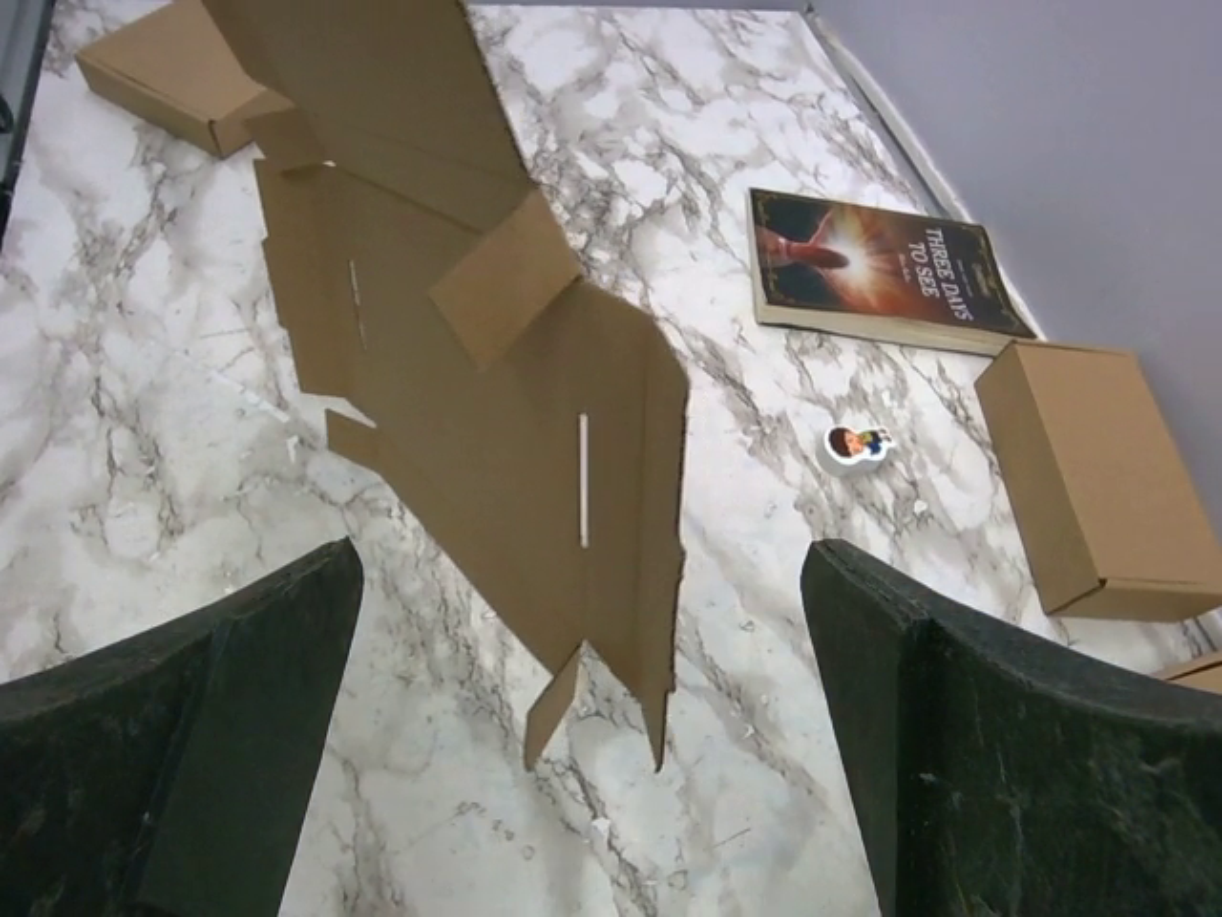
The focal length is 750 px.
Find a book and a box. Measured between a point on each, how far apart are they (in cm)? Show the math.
Book: at (842, 268), depth: about 58.2 cm
Box: at (1114, 526), depth: about 44.0 cm
Difference in the image plane: about 22.2 cm
Depth difference = 58.2 - 44.0 = 14.2 cm
Straight-line distance = sqrt(difference in the image plane^2 + depth difference^2) = sqrt(22.2^2 + 14.2^2) = 26.4 cm
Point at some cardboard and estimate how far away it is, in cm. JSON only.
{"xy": [524, 396], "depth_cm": 24.6}
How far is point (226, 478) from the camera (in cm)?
42.9
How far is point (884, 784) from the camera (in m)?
0.108
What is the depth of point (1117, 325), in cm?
54.0
